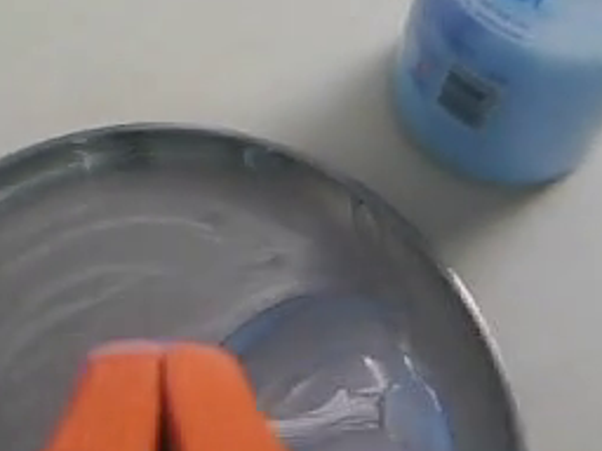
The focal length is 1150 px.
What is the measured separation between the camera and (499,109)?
1.375 feet

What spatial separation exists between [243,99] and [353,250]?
8.0 centimetres

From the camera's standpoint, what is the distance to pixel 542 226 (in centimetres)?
47.0

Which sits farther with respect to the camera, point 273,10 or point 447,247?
point 273,10

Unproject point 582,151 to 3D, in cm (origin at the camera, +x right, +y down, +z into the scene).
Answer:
(10.7, -2.9, 46.2)

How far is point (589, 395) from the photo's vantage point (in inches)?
17.55

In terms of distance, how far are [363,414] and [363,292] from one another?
47mm

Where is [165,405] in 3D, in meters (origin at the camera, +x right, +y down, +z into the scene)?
(-0.012, 0.016, 0.103)

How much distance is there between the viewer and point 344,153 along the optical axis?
18.76 inches

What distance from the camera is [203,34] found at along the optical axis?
49.4 cm

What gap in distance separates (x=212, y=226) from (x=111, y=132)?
0.055m

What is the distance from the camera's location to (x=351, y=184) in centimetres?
45.5

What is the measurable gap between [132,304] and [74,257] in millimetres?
30

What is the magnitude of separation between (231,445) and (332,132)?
0.387 metres

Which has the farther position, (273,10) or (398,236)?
(273,10)

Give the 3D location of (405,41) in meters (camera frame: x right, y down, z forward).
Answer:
(0.040, -0.071, 0.450)

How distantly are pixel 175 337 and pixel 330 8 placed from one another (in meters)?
0.162

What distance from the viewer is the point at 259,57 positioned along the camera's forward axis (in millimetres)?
491

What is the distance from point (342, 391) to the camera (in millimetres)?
438

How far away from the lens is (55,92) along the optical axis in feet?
1.569
